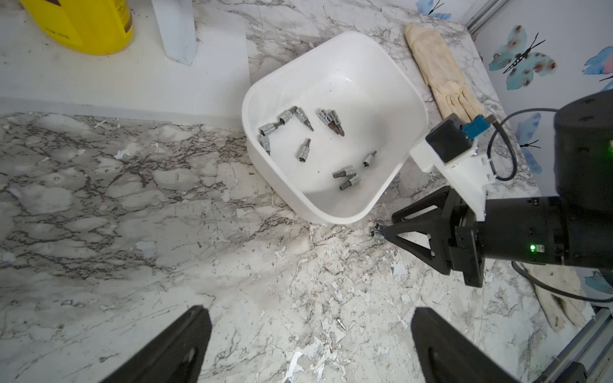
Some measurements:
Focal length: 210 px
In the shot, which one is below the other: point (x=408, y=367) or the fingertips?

point (x=408, y=367)

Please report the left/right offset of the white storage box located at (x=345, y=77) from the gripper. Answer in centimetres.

right by 5.8

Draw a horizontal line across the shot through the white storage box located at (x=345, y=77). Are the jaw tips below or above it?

below

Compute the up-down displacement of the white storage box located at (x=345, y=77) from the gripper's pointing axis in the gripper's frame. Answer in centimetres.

up by 9.0

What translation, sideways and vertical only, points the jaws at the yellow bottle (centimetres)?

left by 18.7, up by 12.6

